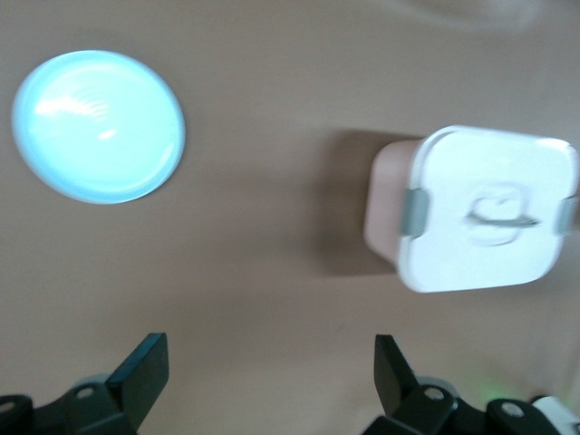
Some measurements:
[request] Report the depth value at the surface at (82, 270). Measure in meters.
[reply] 0.480 m
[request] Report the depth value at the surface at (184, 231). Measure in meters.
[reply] 0.518 m
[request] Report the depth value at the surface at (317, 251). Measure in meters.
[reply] 0.606 m
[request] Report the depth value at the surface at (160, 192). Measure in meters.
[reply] 0.494 m
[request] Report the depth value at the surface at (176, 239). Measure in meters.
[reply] 0.517 m
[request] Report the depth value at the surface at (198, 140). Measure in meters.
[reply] 0.497 m
